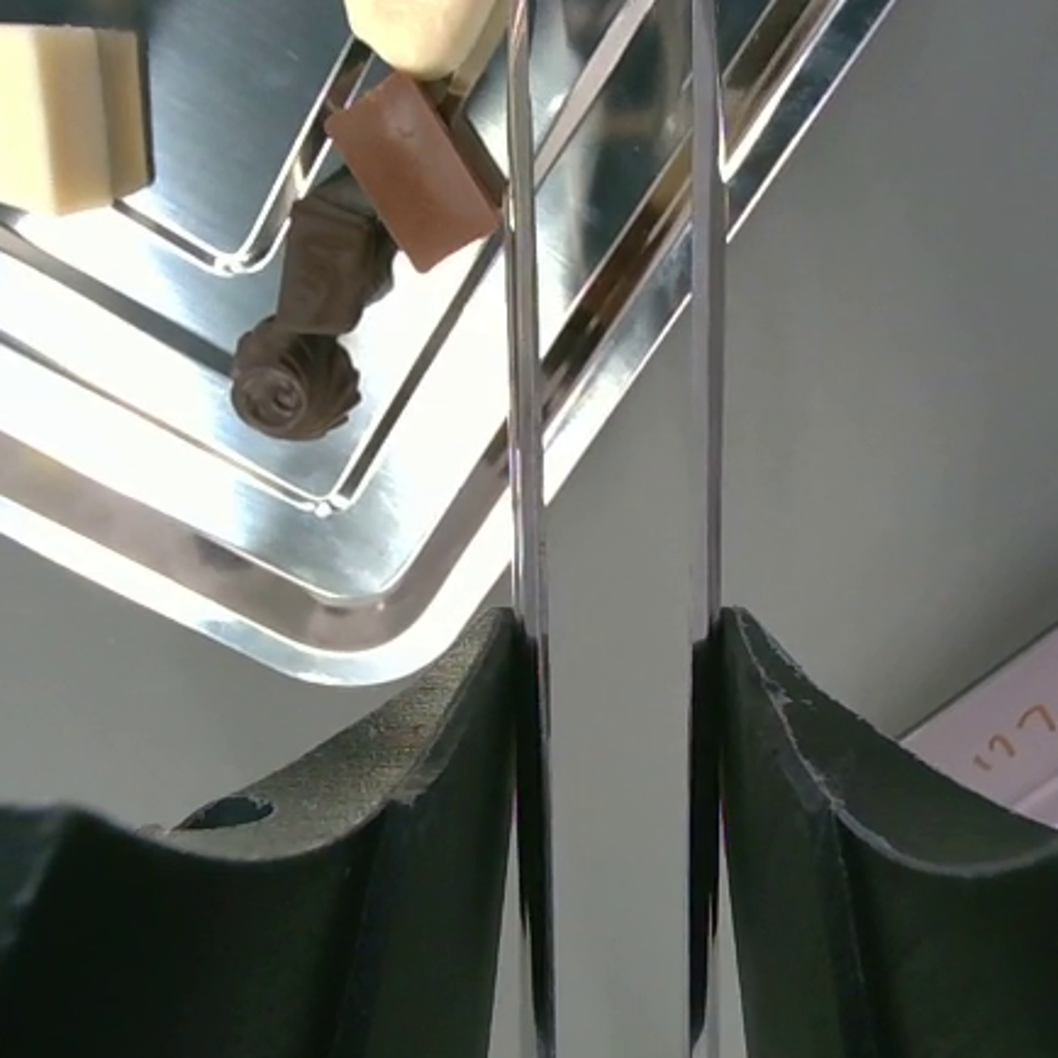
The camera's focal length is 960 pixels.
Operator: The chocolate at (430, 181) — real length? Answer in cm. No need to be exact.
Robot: 4 cm
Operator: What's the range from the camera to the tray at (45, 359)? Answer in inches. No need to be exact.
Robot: 9 in
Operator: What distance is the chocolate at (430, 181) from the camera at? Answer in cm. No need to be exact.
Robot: 20 cm
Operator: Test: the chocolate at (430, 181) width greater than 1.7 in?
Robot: no
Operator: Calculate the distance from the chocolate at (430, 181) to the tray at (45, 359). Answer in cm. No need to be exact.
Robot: 11 cm
